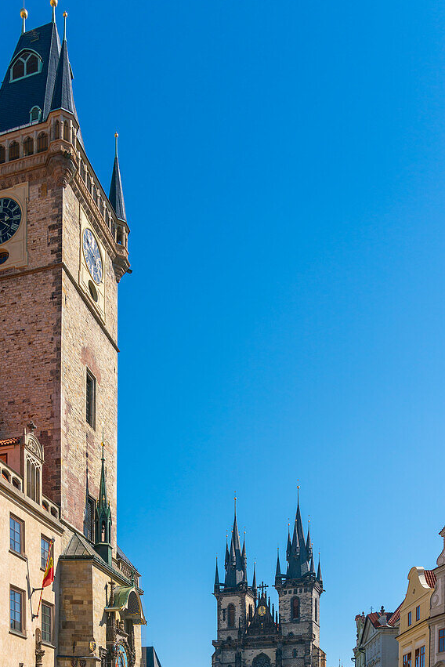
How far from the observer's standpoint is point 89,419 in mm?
39104

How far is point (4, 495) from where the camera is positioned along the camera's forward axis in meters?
27.3

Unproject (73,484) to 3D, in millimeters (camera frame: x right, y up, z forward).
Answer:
(-6137, -6215, 35128)

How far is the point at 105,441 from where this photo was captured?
40880mm

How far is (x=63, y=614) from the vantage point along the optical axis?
31057 millimetres

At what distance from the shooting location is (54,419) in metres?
34.4

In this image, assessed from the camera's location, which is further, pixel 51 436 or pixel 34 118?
pixel 34 118

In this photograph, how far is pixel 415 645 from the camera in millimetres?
48202

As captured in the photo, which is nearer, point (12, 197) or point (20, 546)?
point (20, 546)

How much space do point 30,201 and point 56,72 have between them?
967 cm

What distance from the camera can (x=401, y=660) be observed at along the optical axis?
51986mm

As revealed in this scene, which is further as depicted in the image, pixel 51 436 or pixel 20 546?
pixel 51 436

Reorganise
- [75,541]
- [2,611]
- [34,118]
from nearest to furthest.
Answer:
[2,611], [75,541], [34,118]

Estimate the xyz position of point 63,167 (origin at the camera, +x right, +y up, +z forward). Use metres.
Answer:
(-6.97, 7.25, 37.89)

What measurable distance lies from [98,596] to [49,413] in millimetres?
7485

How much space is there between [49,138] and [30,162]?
1.38 meters

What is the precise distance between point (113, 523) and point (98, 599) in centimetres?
840

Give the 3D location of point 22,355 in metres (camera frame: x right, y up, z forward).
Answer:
(-8.38, -0.92, 35.92)

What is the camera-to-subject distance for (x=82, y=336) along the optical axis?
38785 millimetres

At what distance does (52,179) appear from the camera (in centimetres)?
3798

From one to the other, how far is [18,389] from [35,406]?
123cm

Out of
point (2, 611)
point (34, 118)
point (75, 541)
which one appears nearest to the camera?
point (2, 611)

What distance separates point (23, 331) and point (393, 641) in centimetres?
4076
